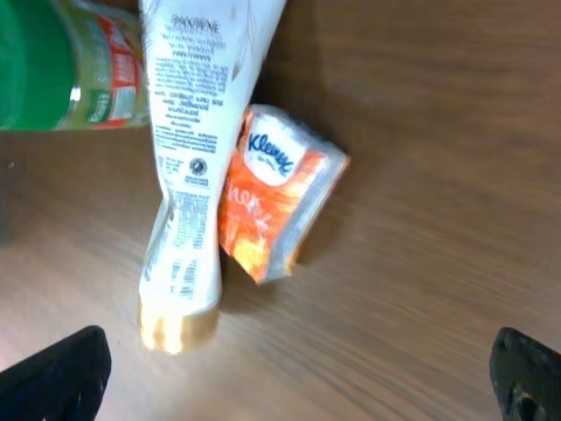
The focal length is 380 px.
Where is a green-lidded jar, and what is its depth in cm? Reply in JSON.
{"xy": [46, 54], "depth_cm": 16.6}
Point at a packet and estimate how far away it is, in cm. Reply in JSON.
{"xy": [288, 165], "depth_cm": 16.9}
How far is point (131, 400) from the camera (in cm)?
33.4
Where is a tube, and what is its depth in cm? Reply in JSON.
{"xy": [207, 35], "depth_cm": 17.2}
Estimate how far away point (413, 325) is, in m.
0.18
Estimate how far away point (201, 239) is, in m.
0.19
